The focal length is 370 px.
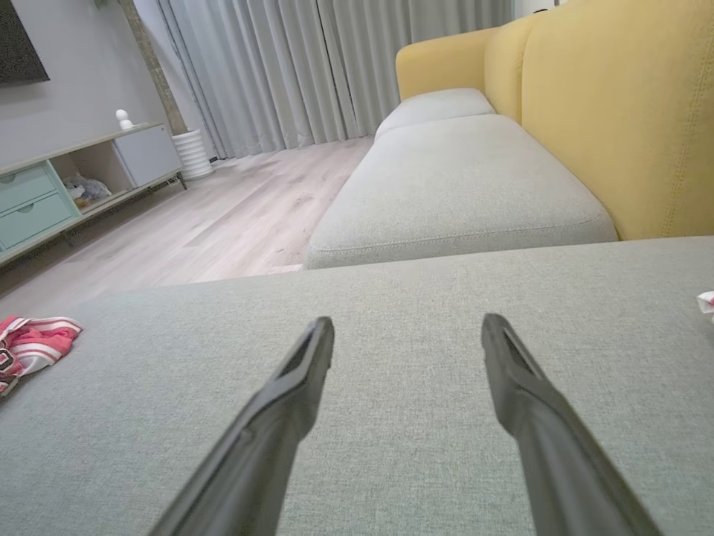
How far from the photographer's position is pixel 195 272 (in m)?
1.596

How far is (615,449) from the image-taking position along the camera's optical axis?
196mm

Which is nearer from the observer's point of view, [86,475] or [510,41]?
[86,475]

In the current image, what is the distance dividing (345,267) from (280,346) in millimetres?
193

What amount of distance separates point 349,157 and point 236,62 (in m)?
1.615

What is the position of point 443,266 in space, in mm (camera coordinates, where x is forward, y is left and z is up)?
(445, -107, 1)

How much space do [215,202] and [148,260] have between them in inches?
32.36

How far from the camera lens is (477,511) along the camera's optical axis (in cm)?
19.1

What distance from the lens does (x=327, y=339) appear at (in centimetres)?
10.2

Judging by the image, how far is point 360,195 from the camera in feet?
2.695

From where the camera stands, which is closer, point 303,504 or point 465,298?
point 303,504

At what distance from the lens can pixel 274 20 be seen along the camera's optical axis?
3445 mm

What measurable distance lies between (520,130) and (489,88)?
1196 millimetres

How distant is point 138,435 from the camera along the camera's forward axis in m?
0.307

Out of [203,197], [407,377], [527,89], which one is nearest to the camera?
[407,377]

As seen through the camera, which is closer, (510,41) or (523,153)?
(523,153)

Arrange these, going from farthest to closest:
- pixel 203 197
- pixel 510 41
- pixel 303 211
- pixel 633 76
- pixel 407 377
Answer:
pixel 203 197 → pixel 303 211 → pixel 510 41 → pixel 633 76 → pixel 407 377

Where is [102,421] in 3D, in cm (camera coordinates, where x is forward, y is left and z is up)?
(33.2, 22.1, -13.4)

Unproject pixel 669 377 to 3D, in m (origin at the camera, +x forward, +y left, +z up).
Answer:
(0.226, -0.220, -0.077)

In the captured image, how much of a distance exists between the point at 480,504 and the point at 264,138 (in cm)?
414.9

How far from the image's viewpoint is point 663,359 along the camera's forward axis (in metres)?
0.240

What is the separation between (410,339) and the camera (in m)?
0.323

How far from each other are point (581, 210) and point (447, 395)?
49.2 centimetres
